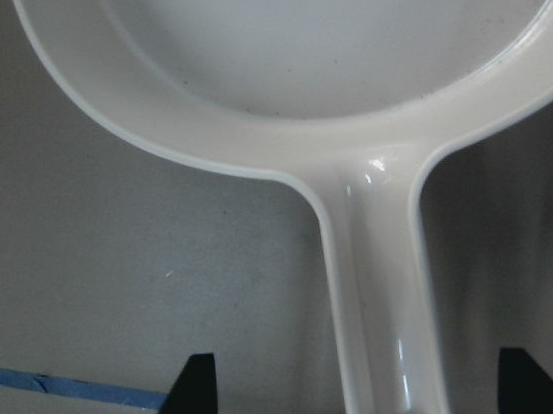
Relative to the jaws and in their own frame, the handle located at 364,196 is 0.3 cm right, 5.9 cm up and 0.3 cm back.
